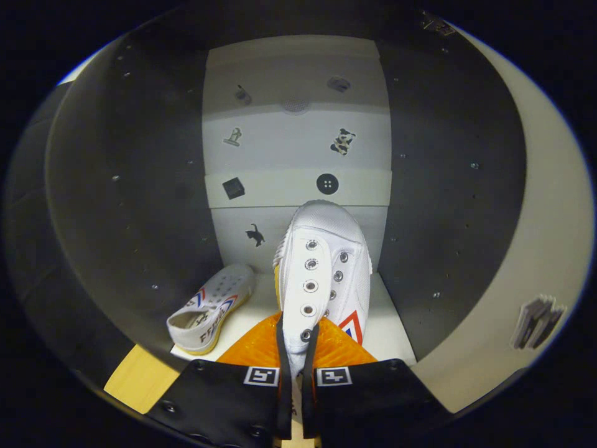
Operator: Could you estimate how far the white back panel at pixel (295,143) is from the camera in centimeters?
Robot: ~32.6 cm
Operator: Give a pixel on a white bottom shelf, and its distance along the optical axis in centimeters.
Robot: (388,330), 24.2 cm
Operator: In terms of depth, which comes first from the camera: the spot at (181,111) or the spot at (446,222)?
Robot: The spot at (446,222)
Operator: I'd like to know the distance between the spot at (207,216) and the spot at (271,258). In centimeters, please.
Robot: ~16.3 cm
